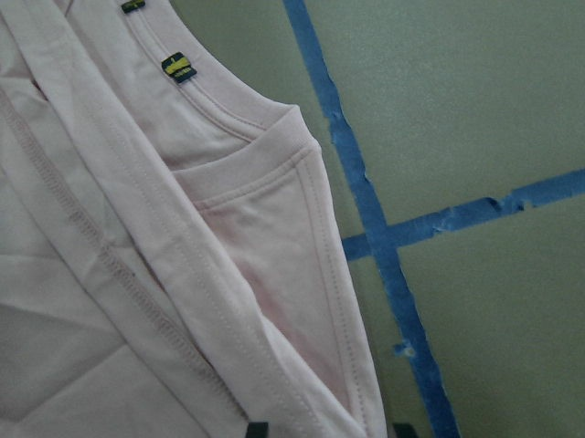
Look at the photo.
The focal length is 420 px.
How far does pixel <196, 139> sit from pixel <91, 228>?
A) 34 millimetres
B) 62 millimetres
Answer:
B)
In this picture, how far from the camera is pixel <21, 224>?
A) 95 millimetres
B) 46 millimetres
C) 23 millimetres
D) 194 millimetres
Answer:
D)
How far does the camera sit from pixel <256, 211>?
A) 184 millimetres
B) 312 millimetres
C) 109 millimetres
D) 64 millimetres
Answer:
A)
What's the depth of pixel <196, 139> in this frame?
A) 197 millimetres
B) 396 millimetres
Answer:
A)
